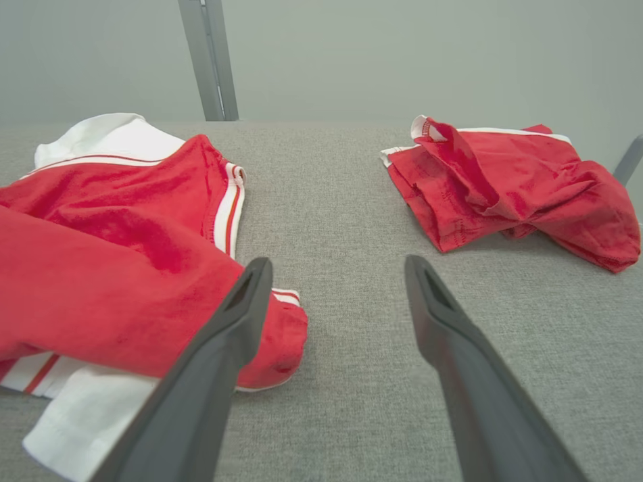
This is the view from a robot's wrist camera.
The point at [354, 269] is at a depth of 9.0 in.
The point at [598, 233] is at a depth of 9.0 in.
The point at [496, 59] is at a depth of 25.0 in.
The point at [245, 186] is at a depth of 11.5 in.
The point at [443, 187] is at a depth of 9.6 in.
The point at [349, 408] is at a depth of 6.6 in.
